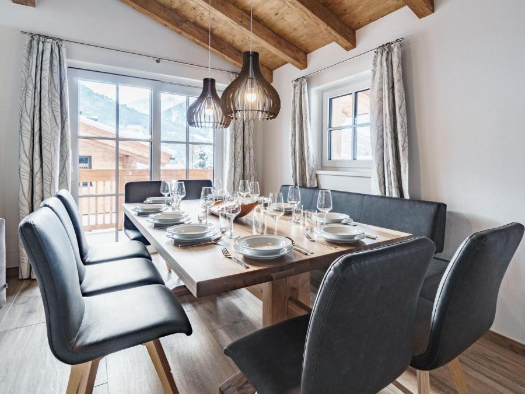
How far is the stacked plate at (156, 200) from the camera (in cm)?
241.2
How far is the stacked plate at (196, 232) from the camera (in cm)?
140.0
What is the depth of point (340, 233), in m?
1.447
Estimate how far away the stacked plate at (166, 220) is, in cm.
171.3
